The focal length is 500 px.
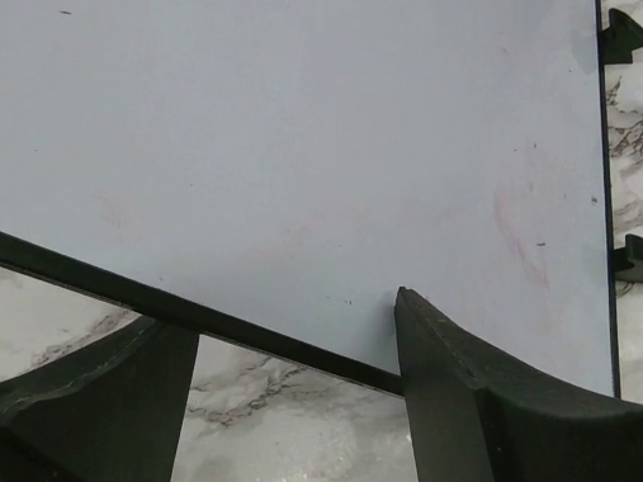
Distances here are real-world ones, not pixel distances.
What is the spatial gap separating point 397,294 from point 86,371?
0.09 metres

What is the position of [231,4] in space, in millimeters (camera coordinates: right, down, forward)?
(-29, -75, 156)

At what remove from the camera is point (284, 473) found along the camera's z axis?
0.870 feet

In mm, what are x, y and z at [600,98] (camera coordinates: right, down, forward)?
(162, -83, 287)

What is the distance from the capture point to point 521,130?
0.752ft

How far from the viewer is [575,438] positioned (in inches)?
1.83

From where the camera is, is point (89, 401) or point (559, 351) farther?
point (559, 351)

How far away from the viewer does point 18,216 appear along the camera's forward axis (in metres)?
0.11

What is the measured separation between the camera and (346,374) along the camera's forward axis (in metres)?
0.15

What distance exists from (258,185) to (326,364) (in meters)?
0.06

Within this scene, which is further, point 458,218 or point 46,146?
point 458,218

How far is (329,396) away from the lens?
27.7 cm

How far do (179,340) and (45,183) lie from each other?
0.164 feet

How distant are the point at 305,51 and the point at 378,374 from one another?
4.23 inches

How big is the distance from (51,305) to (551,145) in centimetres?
33.5

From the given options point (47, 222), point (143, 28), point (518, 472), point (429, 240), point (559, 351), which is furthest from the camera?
point (559, 351)

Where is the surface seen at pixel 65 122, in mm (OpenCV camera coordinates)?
(-64, -30, 123)

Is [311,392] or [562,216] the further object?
[311,392]

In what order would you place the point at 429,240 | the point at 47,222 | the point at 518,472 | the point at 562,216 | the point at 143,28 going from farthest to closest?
the point at 562,216 → the point at 429,240 → the point at 143,28 → the point at 47,222 → the point at 518,472

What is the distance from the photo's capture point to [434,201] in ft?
0.61

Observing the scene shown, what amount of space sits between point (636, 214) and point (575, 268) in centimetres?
8.1

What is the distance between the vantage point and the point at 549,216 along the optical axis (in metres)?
0.23

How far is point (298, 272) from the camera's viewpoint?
14.7 centimetres
